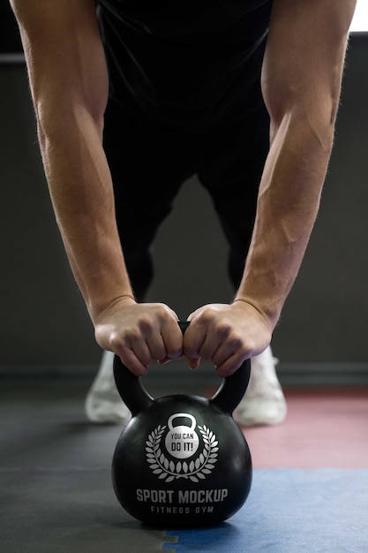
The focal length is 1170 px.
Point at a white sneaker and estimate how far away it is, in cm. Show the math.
Position in the image: (262, 394)
Opposite edges: (259, 425), (268, 346)
Size in the image = √((268 - 259)² + (425 - 346)²) = 80 px
True size ≈ 15.9 cm
Distance = focal length × true size / size in the image = 1170 × 15.9 / 80 = 232.5 cm
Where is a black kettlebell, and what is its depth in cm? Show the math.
Position in the image: (181, 453)
Opposite edges: (179, 322), (186, 526)
Size in the image = √((186 - 179)² + (526 - 322)²) = 204 px
True size ≈ 25.6 cm
Distance = focal length × true size / size in the image = 1170 × 25.6 / 204 = 146.8 cm
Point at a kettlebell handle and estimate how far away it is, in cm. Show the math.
Position in the image: (144, 398)
Opposite edges: (116, 382), (246, 386)
Size in the image = √((246 - 116)² + (386 - 382)²) = 130 px
True size ≈ 17.0 cm
Distance = focal length × true size / size in the image = 1170 × 17.0 / 130 = 153.0 cm
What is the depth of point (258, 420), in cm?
229.5
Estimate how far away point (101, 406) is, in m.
2.382
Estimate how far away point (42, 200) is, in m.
3.144
